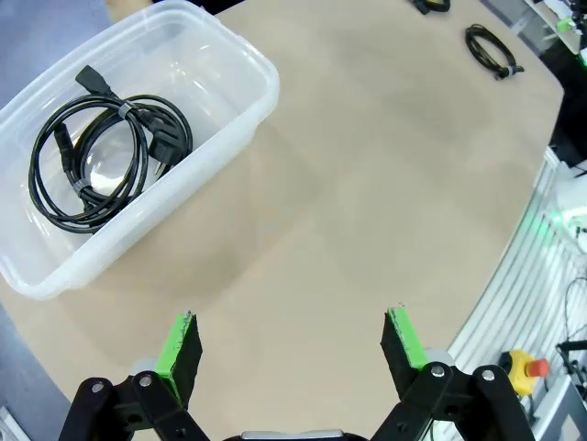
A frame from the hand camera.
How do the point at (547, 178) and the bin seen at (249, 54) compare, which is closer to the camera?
The bin seen at (249, 54)
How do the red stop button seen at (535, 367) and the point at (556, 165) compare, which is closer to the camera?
The red stop button seen at (535, 367)
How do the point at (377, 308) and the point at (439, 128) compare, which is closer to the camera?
The point at (377, 308)
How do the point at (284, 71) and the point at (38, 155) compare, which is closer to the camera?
The point at (38, 155)
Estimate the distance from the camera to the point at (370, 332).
0.377 metres
